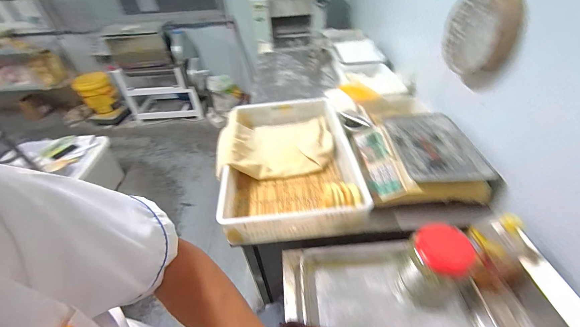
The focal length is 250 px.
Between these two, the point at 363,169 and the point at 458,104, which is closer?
the point at 363,169

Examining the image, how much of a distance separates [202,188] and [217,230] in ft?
1.399

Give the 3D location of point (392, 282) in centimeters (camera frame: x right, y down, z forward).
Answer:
(26.4, 30.8, 64.7)

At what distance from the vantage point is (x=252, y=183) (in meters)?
0.877

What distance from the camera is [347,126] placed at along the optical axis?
1.055 metres

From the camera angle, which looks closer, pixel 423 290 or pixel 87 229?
pixel 87 229

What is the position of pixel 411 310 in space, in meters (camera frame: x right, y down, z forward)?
(0.289, 0.349, 0.596)

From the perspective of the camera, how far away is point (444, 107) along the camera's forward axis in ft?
3.979

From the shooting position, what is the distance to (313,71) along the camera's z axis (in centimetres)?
181.5

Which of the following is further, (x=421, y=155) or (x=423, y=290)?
(x=421, y=155)

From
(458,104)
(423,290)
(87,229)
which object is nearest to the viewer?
(87,229)

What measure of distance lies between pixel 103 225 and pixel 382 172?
2.511 feet

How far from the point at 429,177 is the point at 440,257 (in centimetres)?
26.1

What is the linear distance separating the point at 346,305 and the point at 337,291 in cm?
3.8

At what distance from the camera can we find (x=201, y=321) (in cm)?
32.2

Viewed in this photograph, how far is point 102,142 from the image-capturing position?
7.454 feet

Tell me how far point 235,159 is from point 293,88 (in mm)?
839

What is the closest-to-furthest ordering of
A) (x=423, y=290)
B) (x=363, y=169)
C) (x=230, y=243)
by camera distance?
(x=423, y=290), (x=230, y=243), (x=363, y=169)

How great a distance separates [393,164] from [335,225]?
31.5 centimetres

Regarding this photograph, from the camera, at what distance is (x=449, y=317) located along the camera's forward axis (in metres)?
0.559

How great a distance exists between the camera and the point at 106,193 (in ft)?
1.034

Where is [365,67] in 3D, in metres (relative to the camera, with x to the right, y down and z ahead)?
(0.454, -0.577, 1.505)

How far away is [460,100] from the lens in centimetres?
117.7
